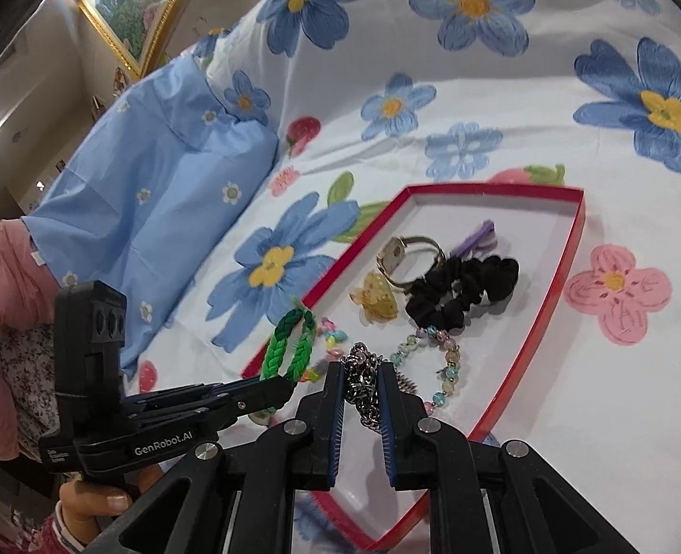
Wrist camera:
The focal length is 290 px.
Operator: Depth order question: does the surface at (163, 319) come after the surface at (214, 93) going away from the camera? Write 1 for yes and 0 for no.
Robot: 0
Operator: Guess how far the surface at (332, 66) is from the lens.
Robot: About 17.0 in.
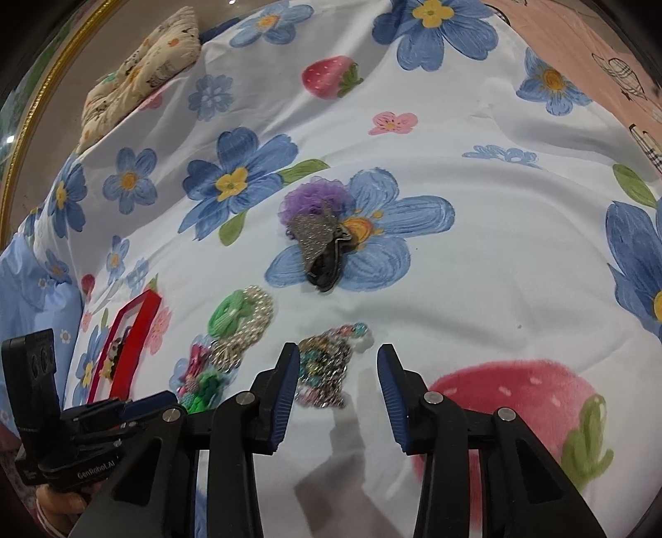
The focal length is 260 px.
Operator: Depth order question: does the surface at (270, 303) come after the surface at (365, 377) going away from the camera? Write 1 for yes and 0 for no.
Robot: 1
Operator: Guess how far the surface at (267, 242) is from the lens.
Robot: About 11.4 in.
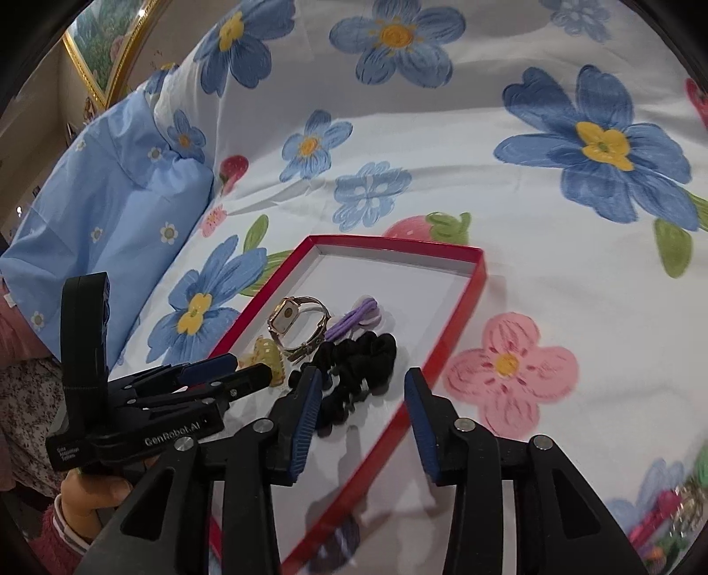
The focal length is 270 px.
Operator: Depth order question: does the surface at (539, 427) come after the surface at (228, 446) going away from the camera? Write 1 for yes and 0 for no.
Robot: 1
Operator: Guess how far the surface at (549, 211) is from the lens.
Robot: About 7.2 in.
